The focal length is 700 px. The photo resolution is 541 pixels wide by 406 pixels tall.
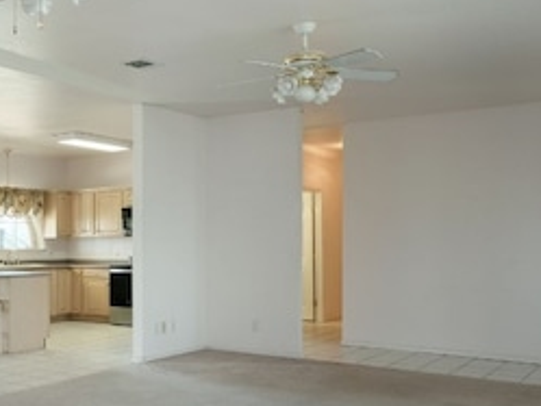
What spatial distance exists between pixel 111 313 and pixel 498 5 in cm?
763

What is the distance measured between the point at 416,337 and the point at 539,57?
3650 millimetres

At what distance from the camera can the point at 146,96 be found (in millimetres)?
6990

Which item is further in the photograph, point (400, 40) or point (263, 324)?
point (263, 324)

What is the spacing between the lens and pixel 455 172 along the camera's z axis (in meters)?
8.38

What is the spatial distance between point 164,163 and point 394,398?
3.34m

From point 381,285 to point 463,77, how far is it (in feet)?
9.72

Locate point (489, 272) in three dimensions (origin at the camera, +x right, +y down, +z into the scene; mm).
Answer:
(2284, 757, 8145)

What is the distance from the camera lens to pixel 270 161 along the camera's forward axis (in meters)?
7.90

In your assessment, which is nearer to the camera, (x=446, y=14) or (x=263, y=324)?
(x=446, y=14)

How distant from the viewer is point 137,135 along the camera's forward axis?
7.28m

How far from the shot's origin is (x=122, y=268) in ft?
34.7

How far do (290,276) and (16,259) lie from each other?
17.4ft

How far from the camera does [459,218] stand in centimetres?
833

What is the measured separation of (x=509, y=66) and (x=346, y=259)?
3362mm

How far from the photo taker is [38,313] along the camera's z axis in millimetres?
7882

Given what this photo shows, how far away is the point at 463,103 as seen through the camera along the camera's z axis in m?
7.90

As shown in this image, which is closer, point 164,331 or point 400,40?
point 400,40

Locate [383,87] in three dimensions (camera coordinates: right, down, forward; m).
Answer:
(1.00, -1.08, 6.89)

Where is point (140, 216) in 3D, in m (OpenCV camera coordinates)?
(-1.36, 0.13, 7.07)

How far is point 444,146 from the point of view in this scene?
8451 millimetres
